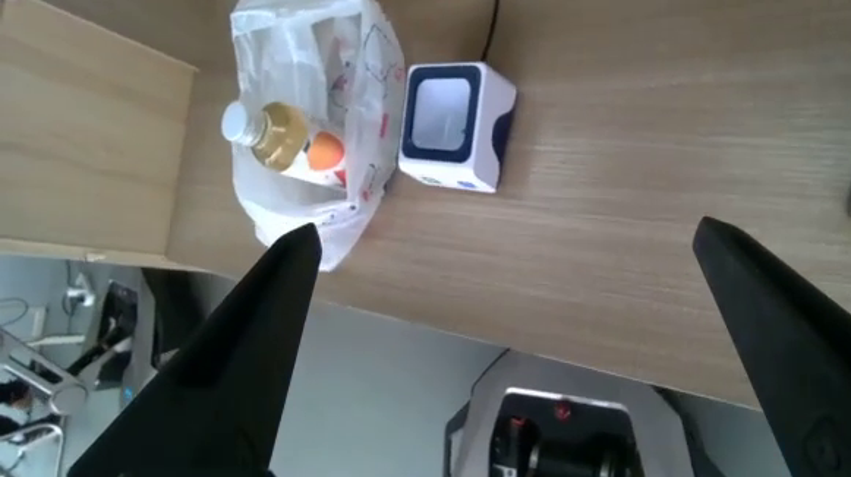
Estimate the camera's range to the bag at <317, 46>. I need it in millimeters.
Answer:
600
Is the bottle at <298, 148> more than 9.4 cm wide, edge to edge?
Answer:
no
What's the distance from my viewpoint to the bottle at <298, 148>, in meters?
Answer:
0.47
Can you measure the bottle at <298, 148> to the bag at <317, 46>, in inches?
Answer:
8
